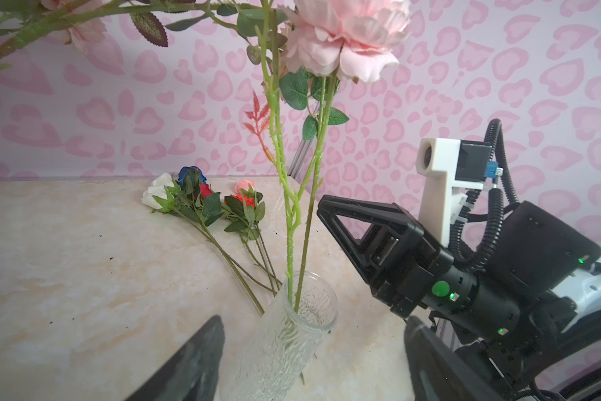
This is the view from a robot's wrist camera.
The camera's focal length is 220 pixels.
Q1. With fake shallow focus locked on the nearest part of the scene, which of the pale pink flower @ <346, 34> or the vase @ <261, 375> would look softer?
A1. The vase.

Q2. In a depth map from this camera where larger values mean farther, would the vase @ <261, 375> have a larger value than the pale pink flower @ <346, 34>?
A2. Yes.

